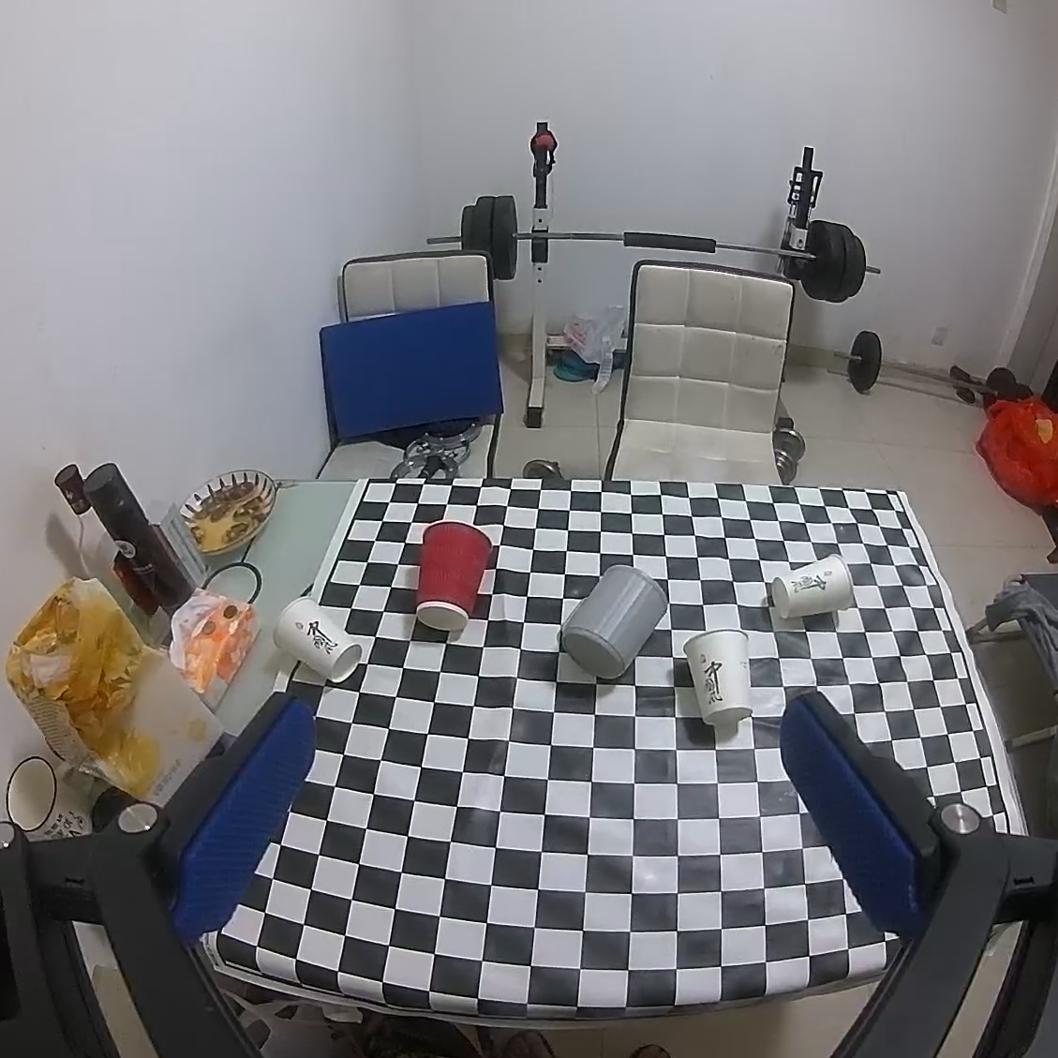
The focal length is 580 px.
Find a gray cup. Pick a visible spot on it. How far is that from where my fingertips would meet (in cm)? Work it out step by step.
Where the fingertips would meet: at (542, 678), depth: about 13.1 cm
Gray cup: at (615, 621), depth: about 59.3 cm
Forward = object depth - fingertip depth = 59.3 - 13.1 = 46.2 cm
Right of the fingertips: about 7.5 cm
Down from the fingertips: about 6.3 cm
Distance = sqrt(forward^2 + right^2 + down^2) = sqrt(46.2^2 + 7.5^2 + 6.3^2) = 47.2 cm
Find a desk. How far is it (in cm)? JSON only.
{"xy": [542, 830], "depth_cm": 50.6}
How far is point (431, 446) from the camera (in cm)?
140.3
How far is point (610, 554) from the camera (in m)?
0.76
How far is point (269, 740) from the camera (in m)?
0.10
